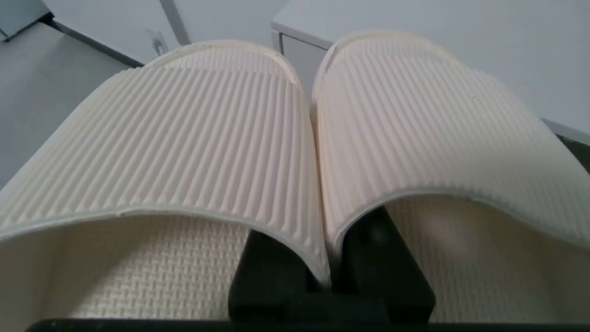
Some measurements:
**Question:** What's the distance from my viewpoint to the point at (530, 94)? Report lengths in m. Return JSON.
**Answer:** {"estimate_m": 0.278}

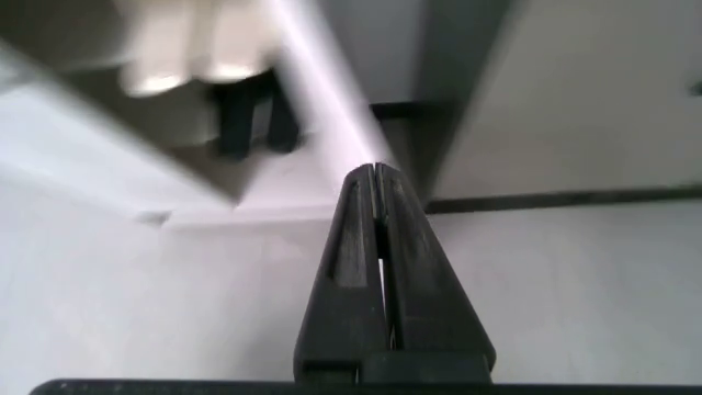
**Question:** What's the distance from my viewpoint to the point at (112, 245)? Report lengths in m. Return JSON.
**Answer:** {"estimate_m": 1.095}

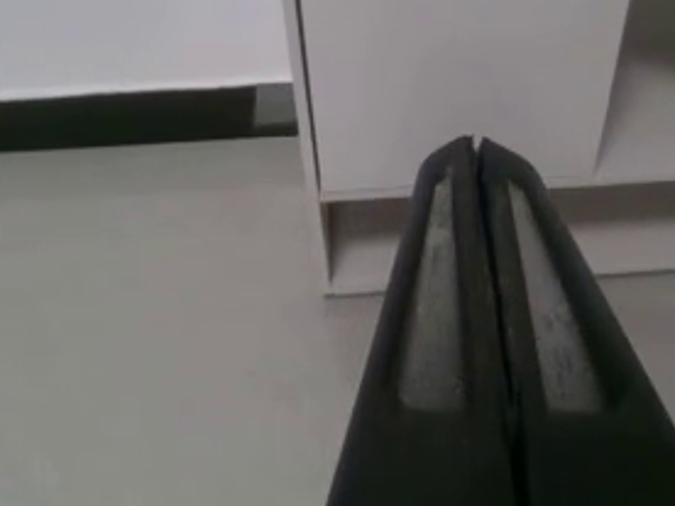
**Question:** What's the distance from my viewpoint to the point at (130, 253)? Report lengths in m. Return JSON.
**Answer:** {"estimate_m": 0.954}

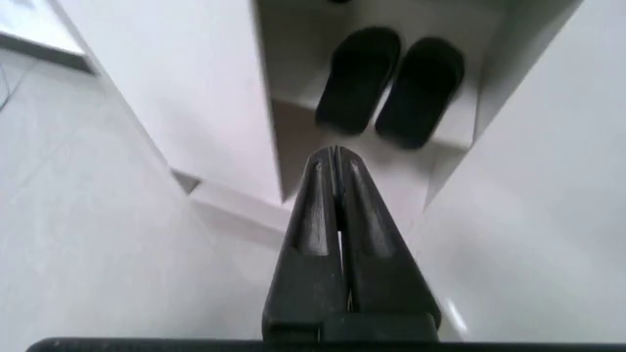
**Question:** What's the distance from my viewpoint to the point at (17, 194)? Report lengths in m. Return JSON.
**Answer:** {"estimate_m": 0.942}

